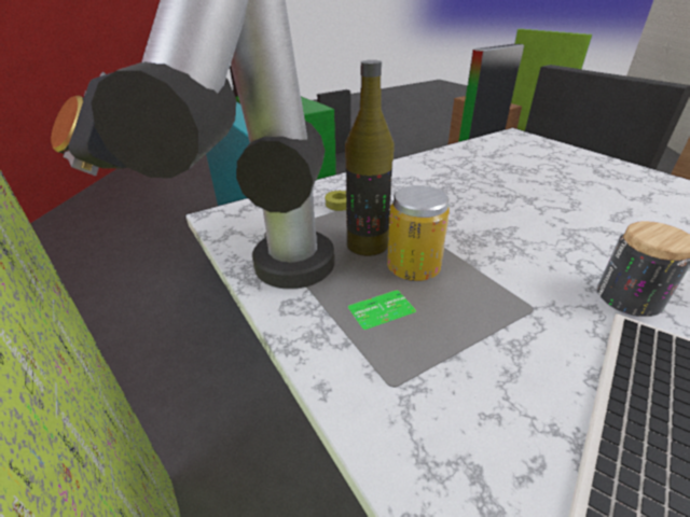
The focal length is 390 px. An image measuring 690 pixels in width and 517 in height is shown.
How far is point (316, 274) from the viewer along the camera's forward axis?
23.80 inches

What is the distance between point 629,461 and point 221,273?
0.584 metres

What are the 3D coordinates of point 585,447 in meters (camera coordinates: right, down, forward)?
(0.239, 0.188, 0.388)

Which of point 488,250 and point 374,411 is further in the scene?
point 488,250

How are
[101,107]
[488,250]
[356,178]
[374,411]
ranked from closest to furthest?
1. [101,107]
2. [374,411]
3. [356,178]
4. [488,250]

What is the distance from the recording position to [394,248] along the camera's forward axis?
0.603 meters

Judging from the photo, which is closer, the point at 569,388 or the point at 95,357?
the point at 569,388

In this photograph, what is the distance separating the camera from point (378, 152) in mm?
576

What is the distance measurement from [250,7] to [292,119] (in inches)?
4.95

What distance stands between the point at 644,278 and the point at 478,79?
1.714 meters

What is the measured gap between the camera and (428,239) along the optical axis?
0.570 meters

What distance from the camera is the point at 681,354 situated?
47.3 cm

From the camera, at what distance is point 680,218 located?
2.550 feet

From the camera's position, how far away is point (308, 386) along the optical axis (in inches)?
18.31

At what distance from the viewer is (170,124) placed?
0.367 m

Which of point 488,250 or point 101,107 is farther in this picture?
point 488,250

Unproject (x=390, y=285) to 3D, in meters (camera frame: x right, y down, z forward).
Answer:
(0.072, 0.043, 0.612)

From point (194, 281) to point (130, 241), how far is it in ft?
2.120

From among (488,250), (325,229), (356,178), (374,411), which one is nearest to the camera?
(374,411)

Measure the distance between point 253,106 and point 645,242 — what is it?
526mm

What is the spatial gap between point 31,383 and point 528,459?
53.8 centimetres

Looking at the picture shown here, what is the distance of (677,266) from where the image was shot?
1.618ft

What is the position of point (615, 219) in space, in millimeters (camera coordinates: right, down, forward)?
(538, -78, 778)
